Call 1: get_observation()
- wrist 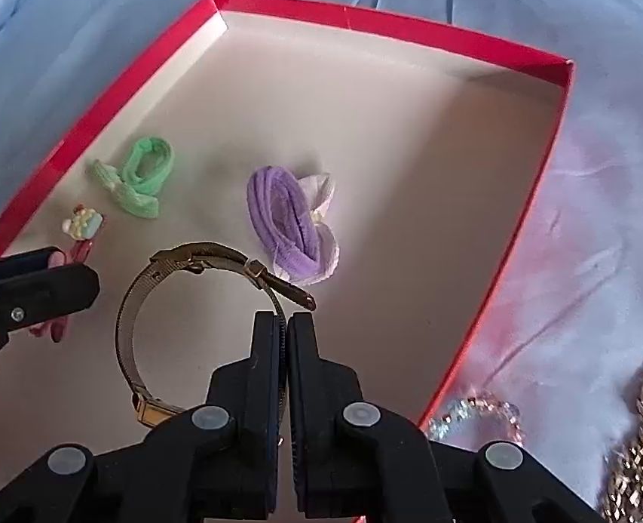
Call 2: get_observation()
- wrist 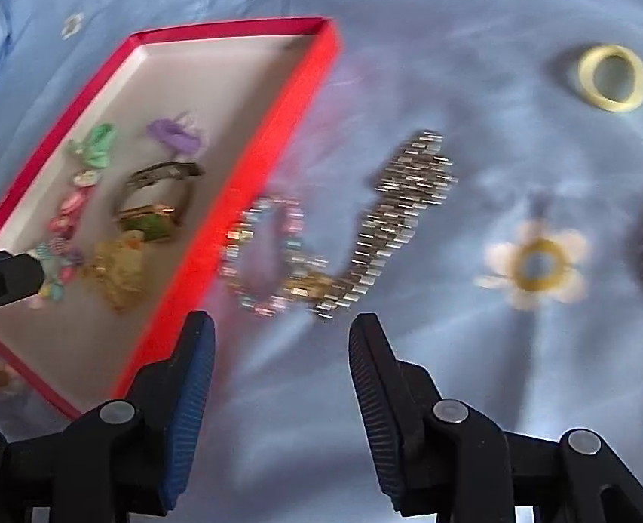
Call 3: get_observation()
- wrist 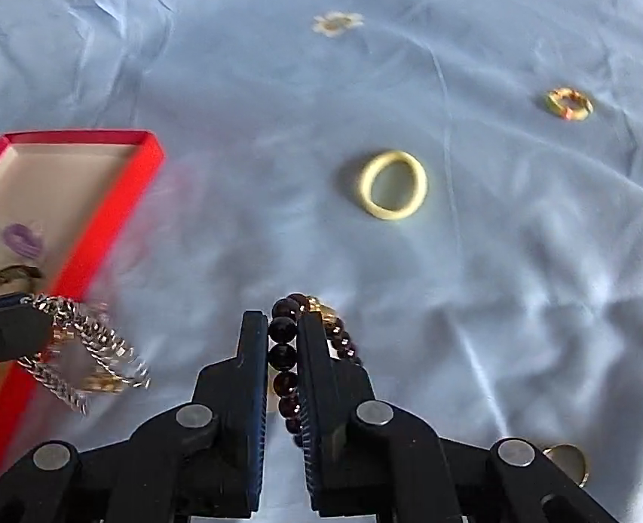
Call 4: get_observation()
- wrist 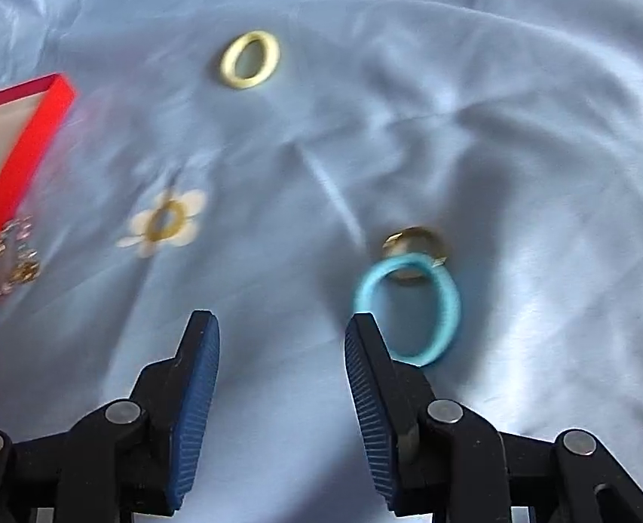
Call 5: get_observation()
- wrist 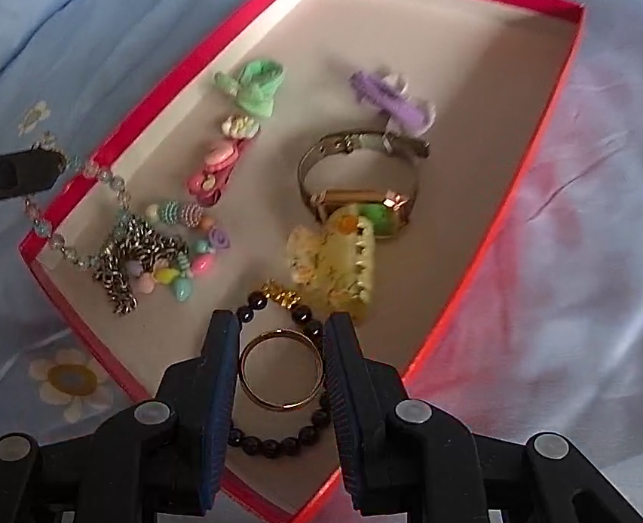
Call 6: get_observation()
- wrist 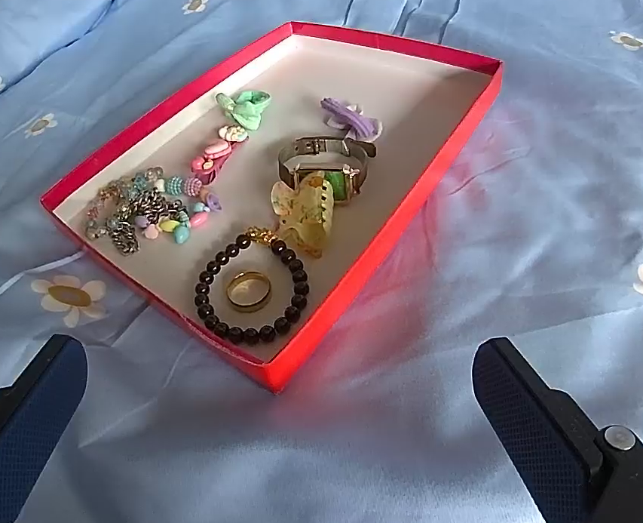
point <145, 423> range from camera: 7.2 in
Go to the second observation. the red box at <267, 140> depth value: 9.8 in
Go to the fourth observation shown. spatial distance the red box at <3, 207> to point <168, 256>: 6.7 in
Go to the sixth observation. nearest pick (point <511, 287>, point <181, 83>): point <511, 287>
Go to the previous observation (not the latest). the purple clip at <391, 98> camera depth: 8.5 in
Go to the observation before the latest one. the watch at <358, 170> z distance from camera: 8.7 in
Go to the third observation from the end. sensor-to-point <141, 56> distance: 12.8 in
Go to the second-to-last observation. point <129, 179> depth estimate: 10.4 in
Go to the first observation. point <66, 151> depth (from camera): 8.3 in
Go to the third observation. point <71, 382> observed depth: 9.2 in
